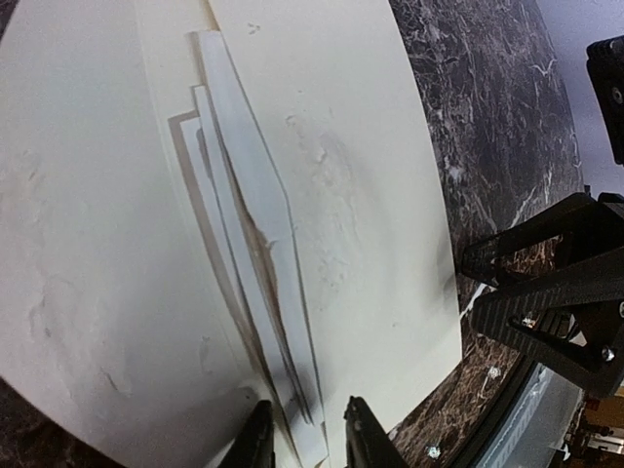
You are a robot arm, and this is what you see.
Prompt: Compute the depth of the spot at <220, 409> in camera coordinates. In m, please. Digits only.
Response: 0.087

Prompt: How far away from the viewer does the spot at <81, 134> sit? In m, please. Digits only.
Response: 0.067

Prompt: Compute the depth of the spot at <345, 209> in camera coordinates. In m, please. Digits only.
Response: 0.111

